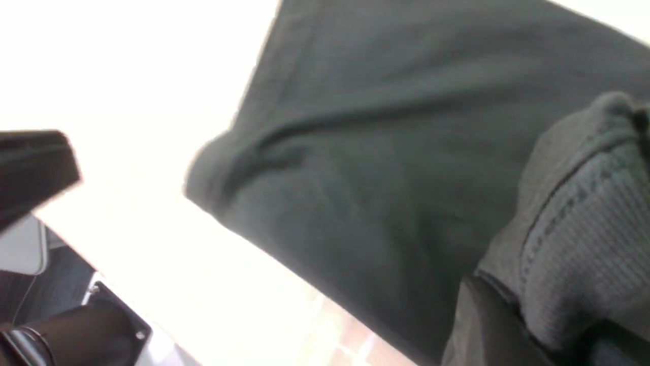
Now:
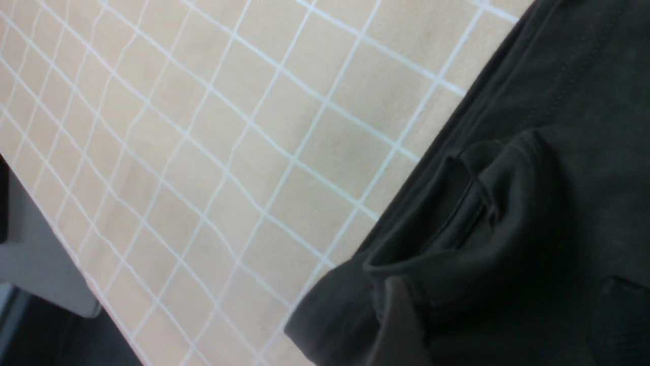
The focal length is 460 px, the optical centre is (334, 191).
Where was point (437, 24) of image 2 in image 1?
out of view
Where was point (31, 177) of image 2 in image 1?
out of view
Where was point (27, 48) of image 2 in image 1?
out of view
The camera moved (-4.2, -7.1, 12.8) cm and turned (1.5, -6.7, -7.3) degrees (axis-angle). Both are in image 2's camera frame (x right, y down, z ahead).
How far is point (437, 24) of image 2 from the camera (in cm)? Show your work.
In image 1: out of view, so can't triangulate
Depth by eye ≈ 24.7 cm
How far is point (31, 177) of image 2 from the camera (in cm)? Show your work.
In image 1: out of view, so can't triangulate
Depth by eye ≈ 47.1 cm
